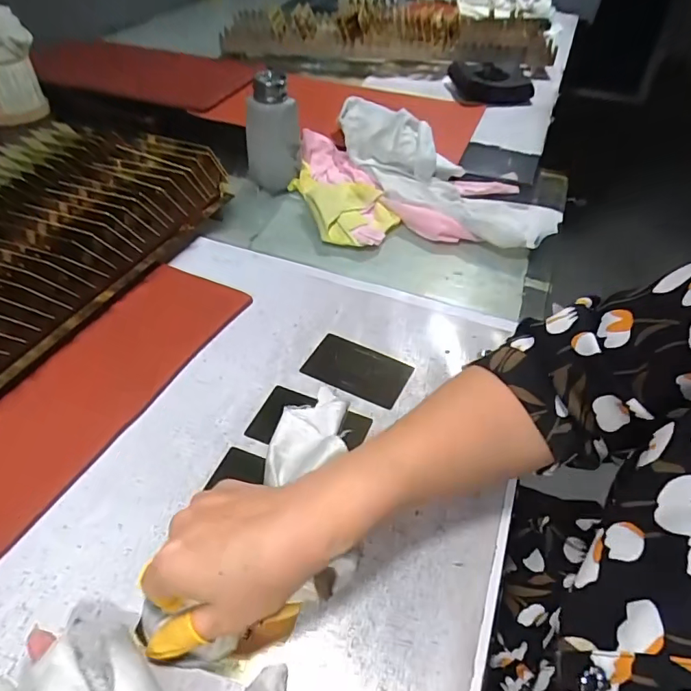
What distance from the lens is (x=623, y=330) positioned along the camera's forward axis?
0.839ft

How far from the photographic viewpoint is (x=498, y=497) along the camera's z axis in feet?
1.112

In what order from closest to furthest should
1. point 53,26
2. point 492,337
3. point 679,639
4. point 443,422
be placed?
point 679,639, point 443,422, point 492,337, point 53,26

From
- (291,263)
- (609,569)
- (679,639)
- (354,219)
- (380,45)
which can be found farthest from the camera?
(380,45)

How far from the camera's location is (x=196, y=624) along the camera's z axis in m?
0.253

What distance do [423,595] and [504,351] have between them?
6.17 inches

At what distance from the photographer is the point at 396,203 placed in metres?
0.593

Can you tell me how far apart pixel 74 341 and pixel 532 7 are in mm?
1074

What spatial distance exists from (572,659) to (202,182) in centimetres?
48.9

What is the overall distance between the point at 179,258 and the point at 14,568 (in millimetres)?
326

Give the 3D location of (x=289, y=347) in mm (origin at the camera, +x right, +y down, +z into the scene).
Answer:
(-49, 2, 438)

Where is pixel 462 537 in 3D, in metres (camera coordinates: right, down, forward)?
(0.076, 0.124, 0.321)

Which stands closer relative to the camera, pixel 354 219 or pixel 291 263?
pixel 291 263

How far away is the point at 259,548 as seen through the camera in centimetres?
24.3

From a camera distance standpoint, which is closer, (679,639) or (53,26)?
(679,639)

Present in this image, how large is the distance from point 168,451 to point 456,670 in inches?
9.14

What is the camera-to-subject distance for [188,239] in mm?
540

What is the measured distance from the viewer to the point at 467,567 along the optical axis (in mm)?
308

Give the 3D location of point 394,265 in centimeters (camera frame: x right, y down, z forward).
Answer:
(5.2, -8.5, 52.5)

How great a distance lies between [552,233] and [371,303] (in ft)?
0.804

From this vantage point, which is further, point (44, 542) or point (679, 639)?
point (44, 542)

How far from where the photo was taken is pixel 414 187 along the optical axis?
24.49 inches

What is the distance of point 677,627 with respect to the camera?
165 millimetres
